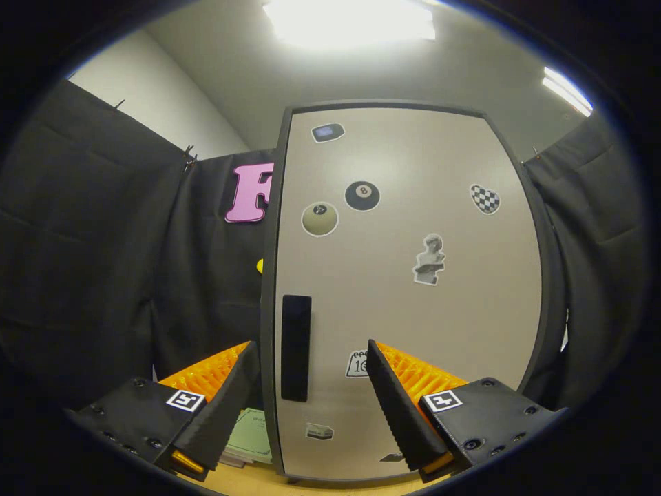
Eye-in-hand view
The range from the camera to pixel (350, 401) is 20 centimeters.
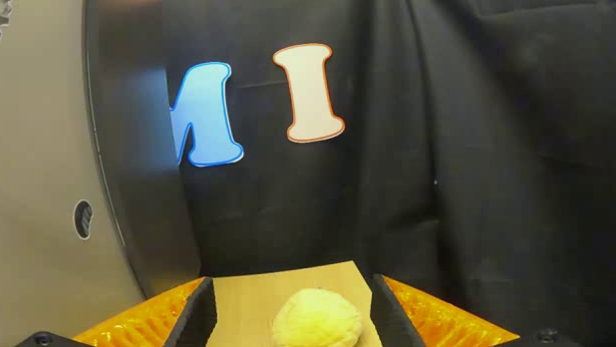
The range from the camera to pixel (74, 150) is 27 centimeters.
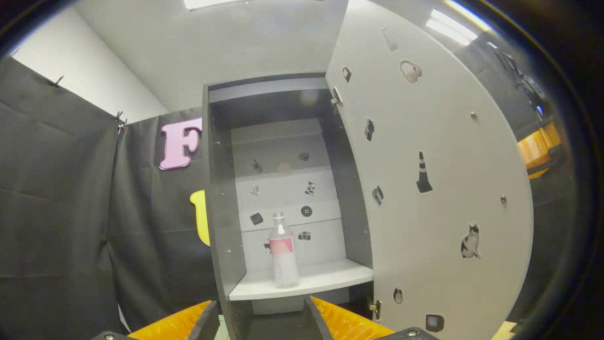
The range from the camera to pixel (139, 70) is 168 centimeters.
